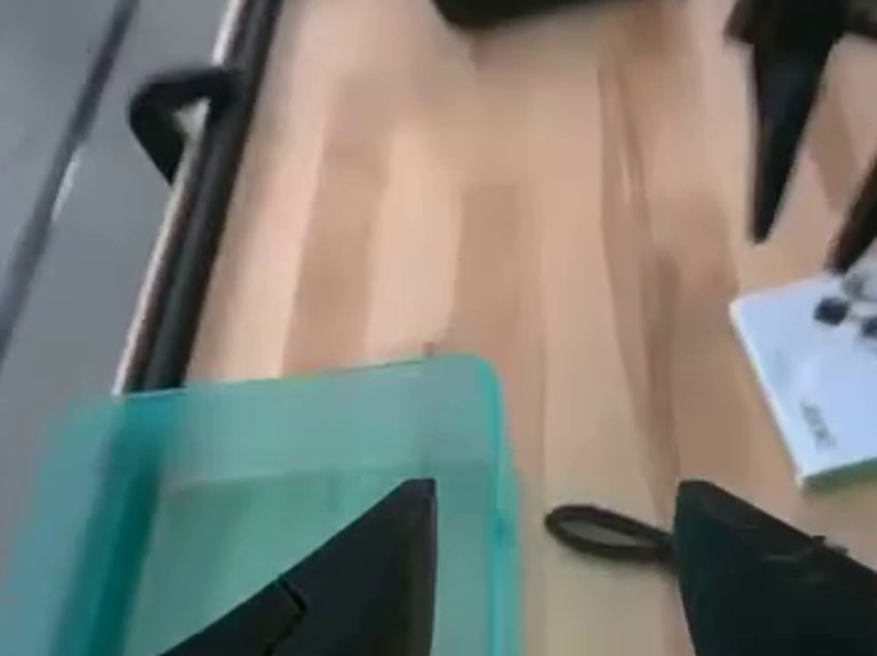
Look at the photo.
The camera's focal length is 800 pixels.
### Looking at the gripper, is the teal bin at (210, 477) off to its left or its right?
left

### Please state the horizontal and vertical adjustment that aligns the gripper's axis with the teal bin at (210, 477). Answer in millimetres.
left 133 millimetres and down 107 millimetres

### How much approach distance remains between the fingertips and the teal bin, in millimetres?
218 millimetres

